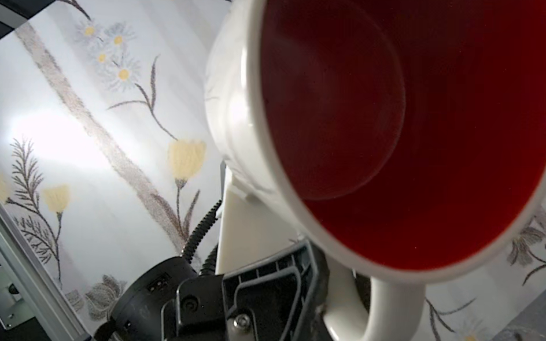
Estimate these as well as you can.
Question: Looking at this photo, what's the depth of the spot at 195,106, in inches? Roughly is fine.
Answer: Roughly 30 in from the viewpoint.

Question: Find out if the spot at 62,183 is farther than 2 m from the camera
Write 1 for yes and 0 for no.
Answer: 0

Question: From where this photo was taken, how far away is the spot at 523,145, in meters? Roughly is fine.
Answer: I'd say 0.09 m.

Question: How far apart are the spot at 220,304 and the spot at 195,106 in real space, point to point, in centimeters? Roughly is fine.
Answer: Somewhere around 61 cm.

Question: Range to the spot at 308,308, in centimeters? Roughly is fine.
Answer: About 13 cm.

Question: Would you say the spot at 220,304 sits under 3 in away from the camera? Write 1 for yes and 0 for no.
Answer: 0

